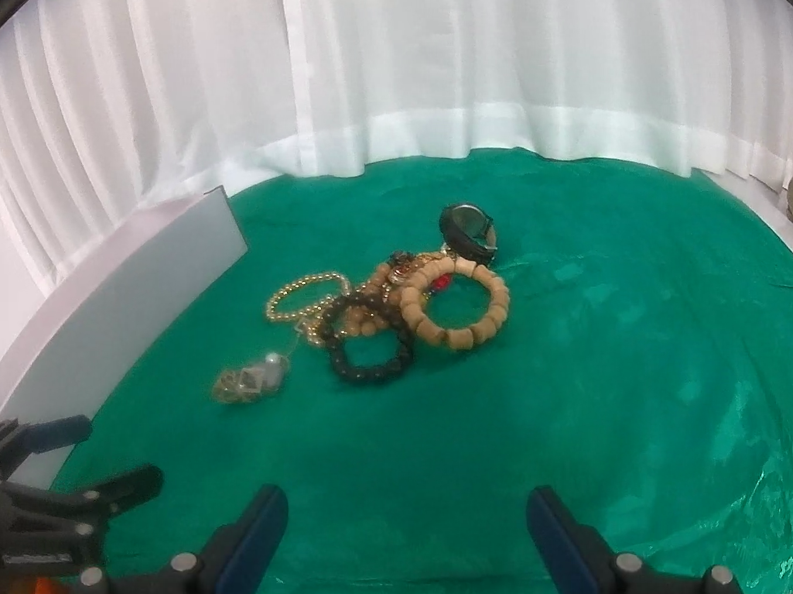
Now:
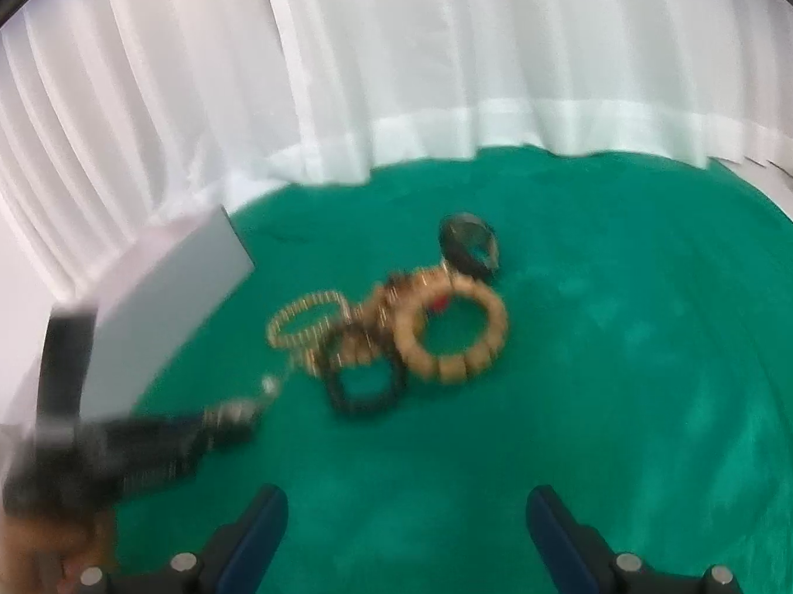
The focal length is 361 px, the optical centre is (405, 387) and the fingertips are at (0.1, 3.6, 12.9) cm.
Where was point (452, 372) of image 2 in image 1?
[460, 340]
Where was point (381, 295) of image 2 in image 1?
[385, 273]
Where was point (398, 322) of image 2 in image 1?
[403, 297]
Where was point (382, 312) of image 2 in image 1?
[386, 289]
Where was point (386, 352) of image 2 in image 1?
[391, 325]
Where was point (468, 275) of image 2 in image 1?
[469, 258]
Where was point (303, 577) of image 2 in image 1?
[306, 546]
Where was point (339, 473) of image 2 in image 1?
[344, 440]
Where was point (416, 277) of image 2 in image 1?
[418, 258]
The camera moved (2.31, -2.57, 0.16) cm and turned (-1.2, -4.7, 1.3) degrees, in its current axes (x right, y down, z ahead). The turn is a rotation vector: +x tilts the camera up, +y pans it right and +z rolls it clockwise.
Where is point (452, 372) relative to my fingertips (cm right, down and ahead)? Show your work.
Match in image 1: (460, 340)
Lens distortion: small
Without the rotation = (460, 340) rotated by (1.2, 4.7, -1.3) degrees = (490, 330)
Parallax in y = 330 − 372 = -42 px
Pixels from centre = 330 − 387 = -57 px
Depth = (focal length × move down − pixels from centre × move ahead) ÷ parallax = (361 × (-2.57) − (-57) × 0.16) ÷ (-42) = (-927.77 − (-9.12)) ÷ (-42) = -918.65 ÷ (-42) = 21.9 cm
Right of the camera = (x − centre x) × depth ÷ focal length = (452 − 405) × 21.9 ÷ 361 = 2.9 cm
Down from the camera = (y − centre y) × depth ÷ focal length = (372 − 387) × 21.9 ÷ 361 = -0.9 cm
Offset = (right, down, depth) − fingertips = (2.9, -0.9, 21.9) − (0.1, 3.6, 12.9) = (2.8, -4.5, 9.0) cm
Between the fingers? no
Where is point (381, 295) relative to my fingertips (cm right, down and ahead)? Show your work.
Match in image 1: (385, 273)
Lens distortion: small
Without the rotation = (385, 273) rotated by (1.2, 4.7, -1.3) degrees = (412, 265)
Parallax in x = 412 − 381 = 31 px
Pixels from centre = 412 − 405 = 7 px
Depth = (focal length × move right − pixels from centre × move ahead) ÷ parallax = (361 × 2.31 − 7 × 0.16) ÷ 31 = (833.91 − 1.12) ÷ 31 = 832.79 ÷ 31 = 26.9 cm
Right of the camera ≈ -1.8 cm
Down from the camera ≈ -7.1 cm
Offset = (right, down, depth) − fingertips = (-1.8, -7.1, 26.9) − (0.1, 3.6, 12.9) = (-1.9, -10.7, 14.0) cm
Between the fingers? no
